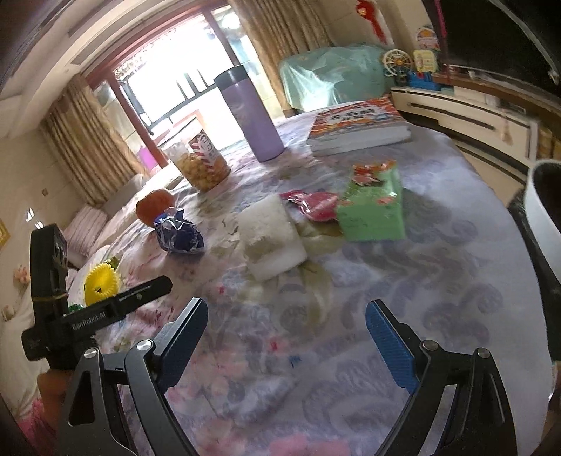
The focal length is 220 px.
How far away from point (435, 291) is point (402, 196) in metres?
0.10

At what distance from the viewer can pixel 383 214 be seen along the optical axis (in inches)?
5.12

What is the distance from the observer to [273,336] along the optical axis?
0.13 m

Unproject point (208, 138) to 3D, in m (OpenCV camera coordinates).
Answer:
(-0.142, -0.191, 0.358)

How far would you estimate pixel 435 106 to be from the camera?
882 mm

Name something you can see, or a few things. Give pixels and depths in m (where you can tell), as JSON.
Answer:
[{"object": "white bin", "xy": [542, 207]}, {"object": "red wrapper", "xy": [314, 203], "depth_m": 0.192}]

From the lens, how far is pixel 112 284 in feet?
0.96

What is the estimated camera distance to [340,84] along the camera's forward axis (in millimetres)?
1130

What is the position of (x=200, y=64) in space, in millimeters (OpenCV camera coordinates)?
(-1087, -2271, 1959)

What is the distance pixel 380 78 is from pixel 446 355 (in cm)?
169.8

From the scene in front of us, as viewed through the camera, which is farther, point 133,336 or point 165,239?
point 165,239

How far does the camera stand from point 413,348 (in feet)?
0.21

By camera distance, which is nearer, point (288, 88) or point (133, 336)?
point (133, 336)

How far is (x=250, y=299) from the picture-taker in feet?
0.53

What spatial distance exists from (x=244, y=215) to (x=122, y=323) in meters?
0.22

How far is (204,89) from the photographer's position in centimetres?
221.8

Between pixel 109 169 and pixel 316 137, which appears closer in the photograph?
pixel 316 137

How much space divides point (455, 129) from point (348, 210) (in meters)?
1.33
